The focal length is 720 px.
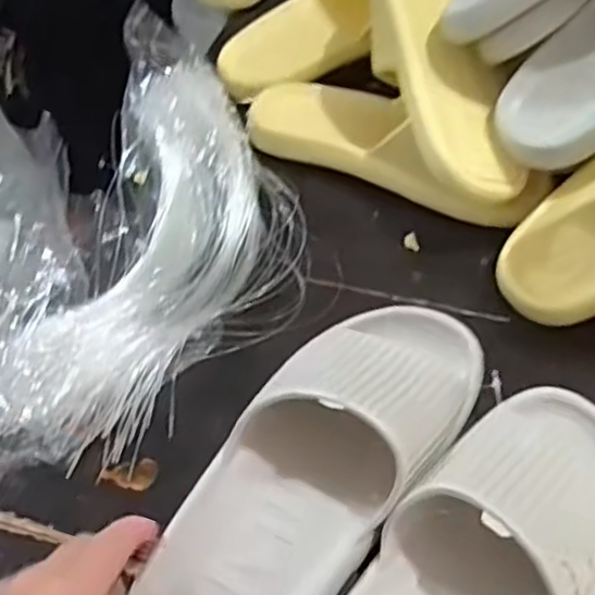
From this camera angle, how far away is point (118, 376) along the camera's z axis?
435mm

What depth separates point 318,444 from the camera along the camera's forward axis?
409mm

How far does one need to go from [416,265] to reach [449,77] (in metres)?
0.142

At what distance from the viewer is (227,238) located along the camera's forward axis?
531mm

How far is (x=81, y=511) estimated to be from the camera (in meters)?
0.411

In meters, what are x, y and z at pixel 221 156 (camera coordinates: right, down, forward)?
(-0.059, -0.110, 0.564)

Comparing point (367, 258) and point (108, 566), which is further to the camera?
point (367, 258)

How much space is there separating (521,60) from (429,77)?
70 millimetres

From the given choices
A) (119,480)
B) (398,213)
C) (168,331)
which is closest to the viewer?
(119,480)

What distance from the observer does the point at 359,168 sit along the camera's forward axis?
59.2cm

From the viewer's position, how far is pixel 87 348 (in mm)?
435

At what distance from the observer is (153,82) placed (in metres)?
0.600

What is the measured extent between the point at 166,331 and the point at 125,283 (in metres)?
0.068

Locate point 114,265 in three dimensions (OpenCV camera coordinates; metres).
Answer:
(-0.133, -0.023, 0.527)

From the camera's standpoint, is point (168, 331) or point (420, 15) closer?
point (168, 331)

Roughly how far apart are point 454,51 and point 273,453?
1.114 ft

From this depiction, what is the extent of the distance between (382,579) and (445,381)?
0.423 ft

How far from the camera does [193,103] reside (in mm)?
587

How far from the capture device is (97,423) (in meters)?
0.425

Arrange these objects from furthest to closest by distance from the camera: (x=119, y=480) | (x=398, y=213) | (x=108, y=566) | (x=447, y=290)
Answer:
(x=398, y=213)
(x=447, y=290)
(x=119, y=480)
(x=108, y=566)

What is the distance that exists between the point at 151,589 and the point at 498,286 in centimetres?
30.8

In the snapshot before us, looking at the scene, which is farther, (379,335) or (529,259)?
(529,259)

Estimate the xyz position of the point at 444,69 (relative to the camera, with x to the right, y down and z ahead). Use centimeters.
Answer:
(11.0, -17.1, 54.5)
